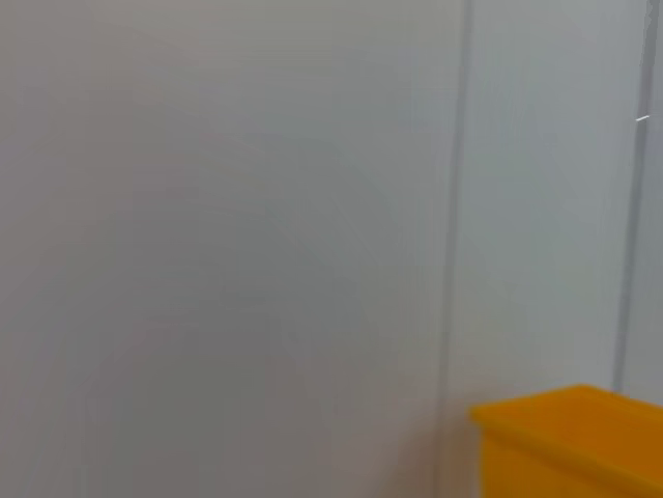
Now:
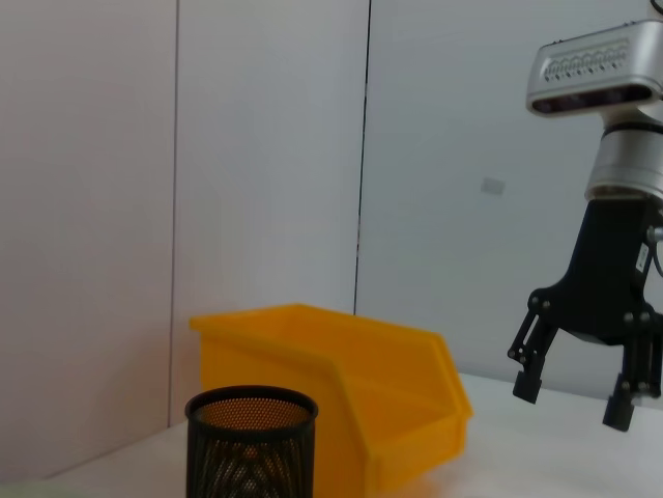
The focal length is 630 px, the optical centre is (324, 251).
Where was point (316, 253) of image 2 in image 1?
[579, 312]
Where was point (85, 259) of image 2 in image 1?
[364, 345]
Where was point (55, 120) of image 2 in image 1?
[342, 201]
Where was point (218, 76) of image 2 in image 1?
[489, 128]
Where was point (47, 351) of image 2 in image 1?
[330, 446]
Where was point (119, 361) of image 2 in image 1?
[392, 451]
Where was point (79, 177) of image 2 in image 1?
[361, 258]
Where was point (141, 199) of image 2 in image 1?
[415, 274]
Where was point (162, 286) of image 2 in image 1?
[432, 366]
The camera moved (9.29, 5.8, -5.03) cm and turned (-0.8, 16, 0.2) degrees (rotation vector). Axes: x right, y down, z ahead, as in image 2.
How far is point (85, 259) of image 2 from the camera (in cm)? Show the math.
Match in image 1: (364, 345)
Lens distortion: small
Without the rotation = (364, 345) rotated by (0.8, -16, -0.2) degrees = (186, 338)
Shift in x = 186 - 85 = 101 px
Pixels from centre = 186 - 324 = -138 px
Depth = (focal length * move right - pixels from centre * move ahead) / shift = (630 * 9.29 - (-138) * (-5.03)) / 101 = (5852.7 - 694.14) / 101 = 5158.56 / 101 = 51.1 cm
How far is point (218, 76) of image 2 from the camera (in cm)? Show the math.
Match in image 1: (489, 128)
Lens distortion: small
Without the rotation = (489, 128) rotated by (0.8, -16, -0.2) degrees = (309, 123)
Shift in x = 309 - 218 = 91 px
Pixels from centre = 309 - 324 = -15 px
Depth = (focal length * move right - pixels from centre * move ahead) / shift = (630 * 9.29 - (-15) * (-5.03)) / 91 = (5852.7 - 75.45) / 91 = 5777.25 / 91 = 63.5 cm
